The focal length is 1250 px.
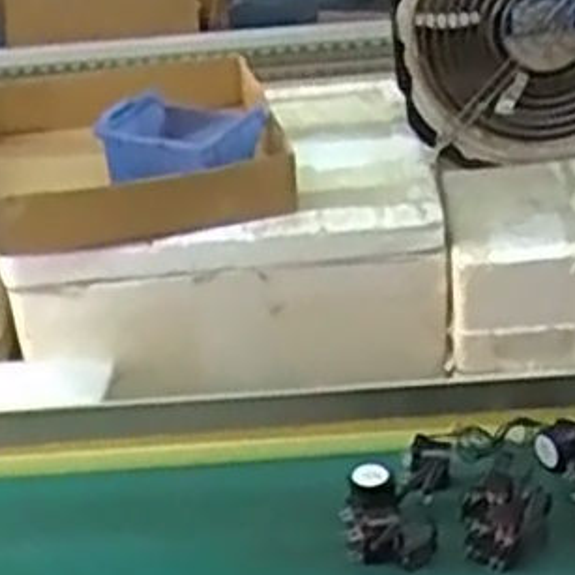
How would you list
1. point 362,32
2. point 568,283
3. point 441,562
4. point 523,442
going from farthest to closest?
1. point 362,32
2. point 568,283
3. point 523,442
4. point 441,562

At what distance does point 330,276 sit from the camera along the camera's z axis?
87.8 cm

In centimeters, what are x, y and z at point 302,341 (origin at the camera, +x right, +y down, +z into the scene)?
(1.1, 4.0, 90.7)

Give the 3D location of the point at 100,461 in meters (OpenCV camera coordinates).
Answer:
(-0.118, 0.110, 0.785)

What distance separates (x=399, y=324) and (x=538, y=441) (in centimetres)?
19.2

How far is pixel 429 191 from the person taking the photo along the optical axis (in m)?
0.87

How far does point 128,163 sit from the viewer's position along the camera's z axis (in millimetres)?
897

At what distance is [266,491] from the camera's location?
0.74 m

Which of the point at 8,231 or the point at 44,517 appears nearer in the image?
the point at 44,517

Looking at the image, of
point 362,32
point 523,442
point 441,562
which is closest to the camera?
point 441,562

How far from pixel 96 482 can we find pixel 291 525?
0.14 m

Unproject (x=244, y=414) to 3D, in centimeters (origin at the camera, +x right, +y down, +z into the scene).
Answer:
(-2.7, 8.0, 78.1)

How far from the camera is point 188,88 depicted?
39.82 inches

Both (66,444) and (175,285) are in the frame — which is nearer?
(66,444)

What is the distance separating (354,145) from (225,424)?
26.9cm

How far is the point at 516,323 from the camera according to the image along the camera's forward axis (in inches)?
34.02

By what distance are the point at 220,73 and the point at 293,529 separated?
0.43m

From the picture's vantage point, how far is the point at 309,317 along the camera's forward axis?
0.90 metres

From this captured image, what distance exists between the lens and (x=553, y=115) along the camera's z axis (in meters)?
0.93

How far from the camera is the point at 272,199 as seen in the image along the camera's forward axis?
883 mm

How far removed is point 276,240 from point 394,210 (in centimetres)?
8.4

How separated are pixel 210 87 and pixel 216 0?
3.906ft
